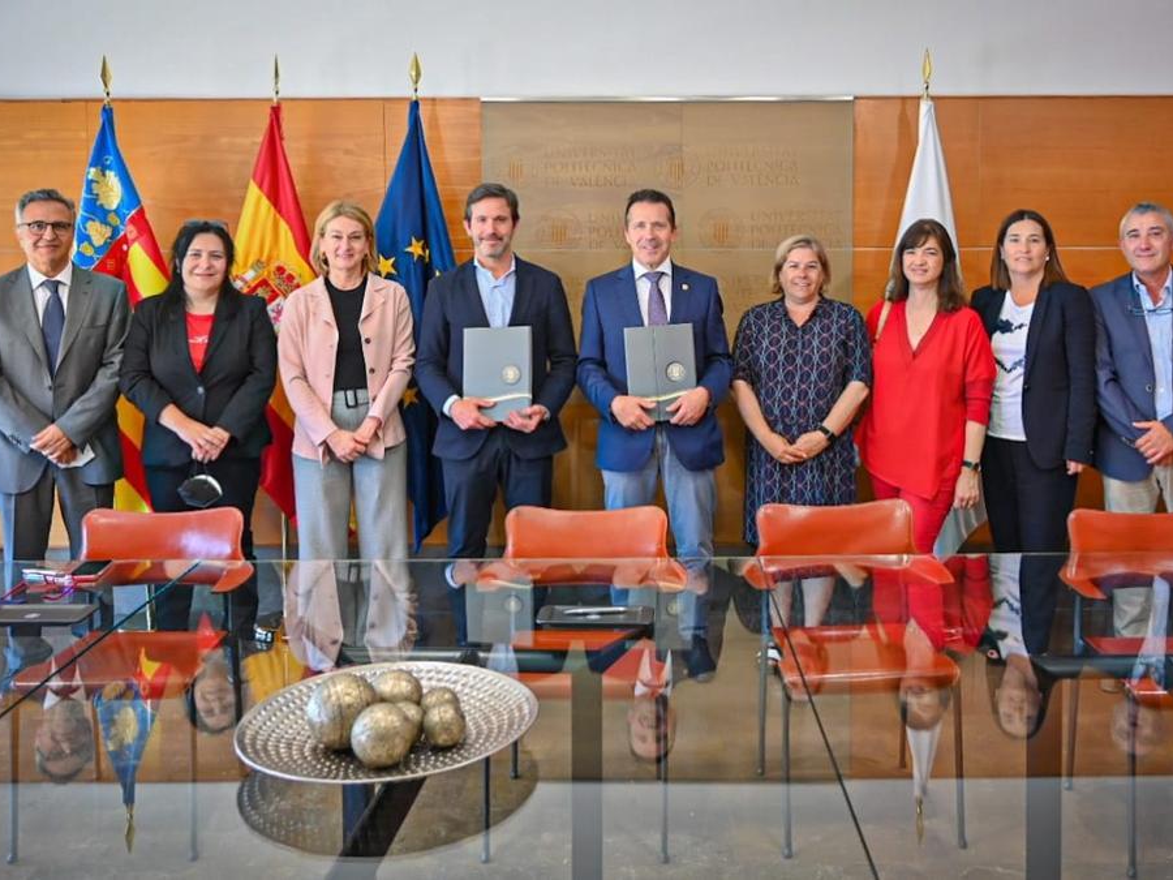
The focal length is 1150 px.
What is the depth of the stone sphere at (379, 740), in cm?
158.4
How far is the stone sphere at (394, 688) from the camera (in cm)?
172.0
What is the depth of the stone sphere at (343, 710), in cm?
163.7
